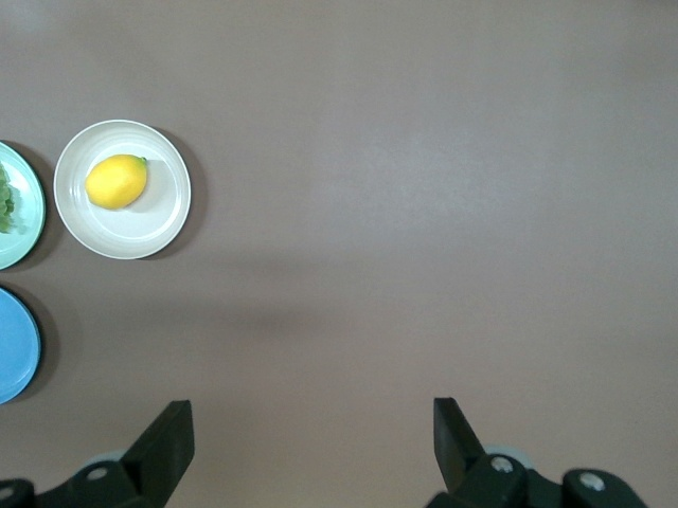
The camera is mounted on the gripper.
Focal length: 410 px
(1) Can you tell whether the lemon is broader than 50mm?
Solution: yes
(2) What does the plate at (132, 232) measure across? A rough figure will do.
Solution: 194mm
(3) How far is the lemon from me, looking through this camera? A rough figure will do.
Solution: 557mm
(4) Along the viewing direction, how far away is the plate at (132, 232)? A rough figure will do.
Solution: 601mm
